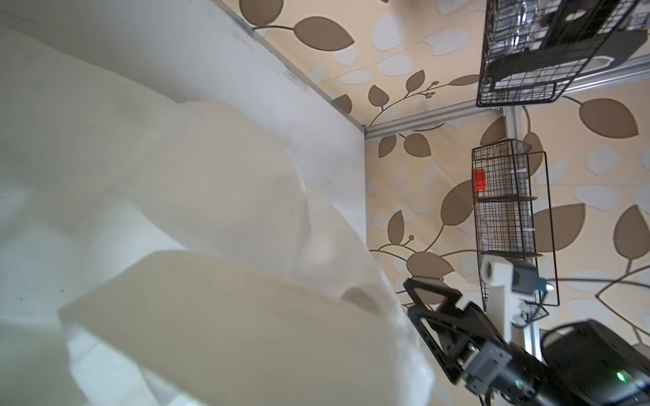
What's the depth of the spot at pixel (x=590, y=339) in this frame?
24.2 cm
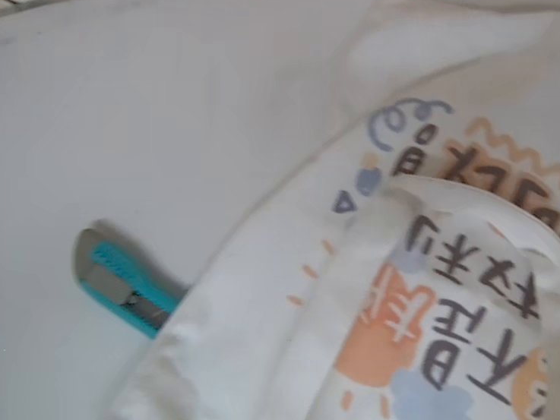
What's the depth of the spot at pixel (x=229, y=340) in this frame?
32.4 cm
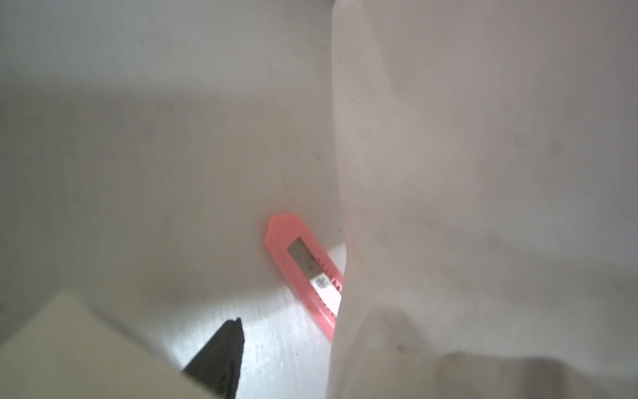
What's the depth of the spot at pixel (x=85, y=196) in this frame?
9.6 cm
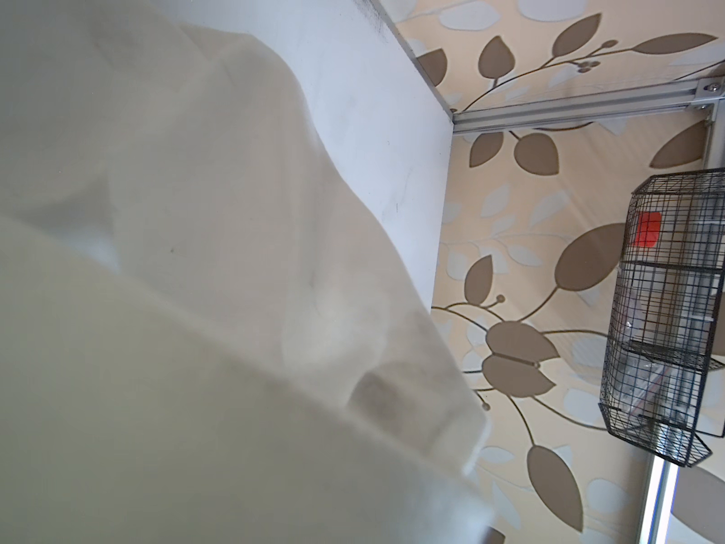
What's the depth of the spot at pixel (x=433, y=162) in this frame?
56.5 cm
